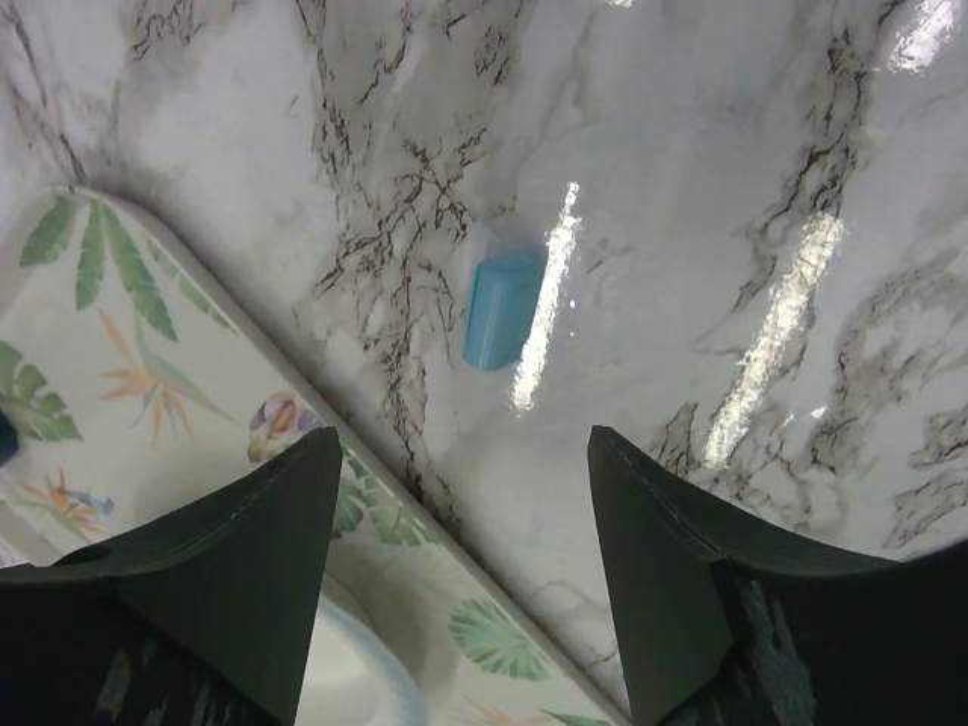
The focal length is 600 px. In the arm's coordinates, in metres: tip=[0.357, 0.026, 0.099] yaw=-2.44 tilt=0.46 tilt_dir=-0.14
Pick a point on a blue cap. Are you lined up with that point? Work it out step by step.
Blue cap: pixel (505, 288)
Where the gripper would land: (539, 312)
Gap right in the image ≈ -0.008 m
Gap up in the image ≈ 0.016 m
Image right, in the arm's axes = (cos(yaw), sin(yaw)) = (cos(-2.44), sin(-2.44)) = (-0.764, -0.645)
Image up, in the arm's axes = (-sin(yaw), cos(yaw)) = (0.645, -0.764)
Move = gap right × image right + gap up × image up = -0.008 × (-0.764, -0.645) + 0.016 × (0.645, -0.764) = (0.016, -0.007) m
Target = tip + move = (0.357, 0.026) + (0.016, -0.007) = (0.373, 0.019) m
Distance to move = √(0.016² + (-0.007)²) = 0.017 m
Lined up (within 0.02 m)? 0.017 < 0.02, so yes
